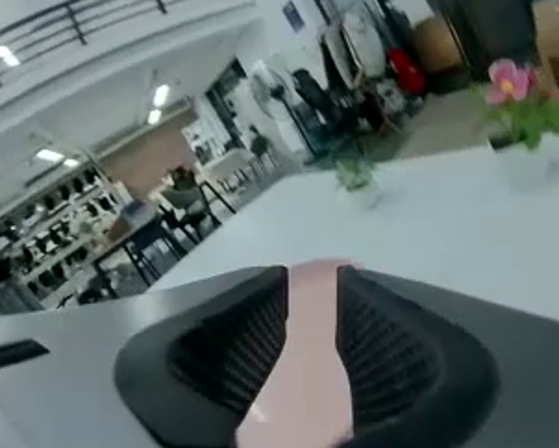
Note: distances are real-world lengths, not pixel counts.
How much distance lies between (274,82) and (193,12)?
2.077 m

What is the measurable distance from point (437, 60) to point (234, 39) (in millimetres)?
4615

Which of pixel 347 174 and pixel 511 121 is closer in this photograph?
pixel 511 121

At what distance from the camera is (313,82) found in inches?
125.12

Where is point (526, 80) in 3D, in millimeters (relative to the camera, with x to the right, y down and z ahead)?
(330, -168, 255)

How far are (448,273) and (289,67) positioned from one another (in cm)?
570.5

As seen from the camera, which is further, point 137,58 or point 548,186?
point 137,58

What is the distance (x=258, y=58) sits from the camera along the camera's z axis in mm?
5608

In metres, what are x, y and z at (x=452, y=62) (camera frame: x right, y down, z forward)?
(2.455, -2.152, 3.027)

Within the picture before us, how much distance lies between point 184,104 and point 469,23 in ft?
26.336

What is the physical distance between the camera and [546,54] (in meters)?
1.487

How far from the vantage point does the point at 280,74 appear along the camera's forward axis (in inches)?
199.94

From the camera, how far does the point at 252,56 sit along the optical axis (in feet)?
18.791

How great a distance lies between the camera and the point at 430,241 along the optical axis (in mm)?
407

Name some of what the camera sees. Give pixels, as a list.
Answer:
- pink plate (302, 393)

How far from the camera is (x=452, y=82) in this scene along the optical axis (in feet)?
10.668

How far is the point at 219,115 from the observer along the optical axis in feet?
26.481

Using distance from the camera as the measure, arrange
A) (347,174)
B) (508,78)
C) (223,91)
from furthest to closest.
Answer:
(223,91)
(347,174)
(508,78)
